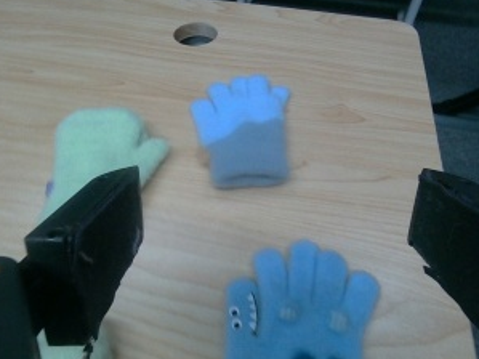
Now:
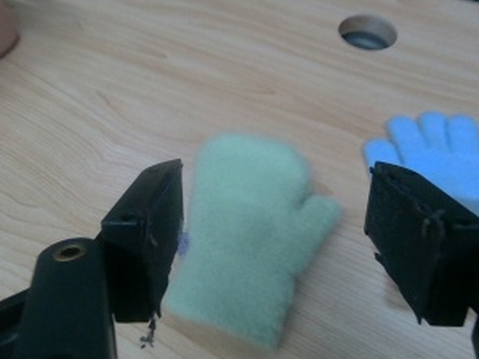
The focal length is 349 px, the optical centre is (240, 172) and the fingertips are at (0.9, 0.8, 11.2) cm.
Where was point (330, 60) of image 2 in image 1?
[167, 55]
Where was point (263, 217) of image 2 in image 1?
[108, 156]
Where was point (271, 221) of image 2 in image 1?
[114, 158]
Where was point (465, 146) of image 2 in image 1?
[258, 93]
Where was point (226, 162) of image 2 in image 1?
[79, 127]
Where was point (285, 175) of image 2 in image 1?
[124, 127]
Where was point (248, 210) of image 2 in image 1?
[97, 154]
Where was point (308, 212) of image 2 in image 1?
[143, 149]
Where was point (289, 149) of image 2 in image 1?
[126, 111]
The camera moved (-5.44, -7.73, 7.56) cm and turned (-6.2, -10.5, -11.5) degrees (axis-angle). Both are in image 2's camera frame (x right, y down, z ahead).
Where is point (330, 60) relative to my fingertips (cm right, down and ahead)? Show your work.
Match in image 1: (167, 55)
Lens distortion: small
Without the rotation = (167, 55) rotated by (6.2, 10.5, 11.5) degrees = (259, 7)
Disparity in x = 259 - 330 = -71 px
Pixels from centre = 259 - 240 = 19 px
Depth = (focal length · move right - pixels from centre · move ahead) / disparity = (349 · (-5.44) - 19 · 7.56) / (-71) = (-1898.56 - 143.64) / (-71) = -2042.2 / (-71) = 28.8 cm
Right of the camera = (x - centre x) · depth / focal length = (330 - 240) · 28.8 / 349 = 7.4 cm
Down from the camera = (y - centre y) · depth / focal length = (60 - 172) · 28.8 / 349 = -9.2 cm
From the fingertips = (right, down, depth) - fingertips = (7.4, -9.2, 28.8) - (0.9, 0.8, 11.2) = (6.5, -10.0, 17.6) cm
Between the fingers? no
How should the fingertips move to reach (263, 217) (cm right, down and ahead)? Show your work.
Match in image 1: (108, 156)
Lens distortion: small
Without the rotation = (108, 156) rotated by (6.2, 10.5, 11.5) degrees = (185, 101)
Disparity in y = 101 - 217 = -116 px
Pixels from centre = 101 - 172 = -71 px
Depth = (focal length · move down - pixels from centre · move ahead) / disparity = (349 · (-7.73) - (-71) · 7.56) / (-116) = (-2697.77 - (-536.76)) / (-116) = -2161.01 / (-116) = 18.6 cm
Right of the camera = (x - centre x) · depth / focal length = (263 - 240) · 18.6 / 349 = 1.2 cm
Down from the camera = (y - centre y) · depth / focal length = (217 - 172) · 18.6 / 349 = 2.4 cm
From the fingertips = (right, down, depth) - fingertips = (1.2, 2.4, 18.6) - (0.9, 0.8, 11.2) = (0.3, 1.6, 7.4) cm
Between the fingers? no
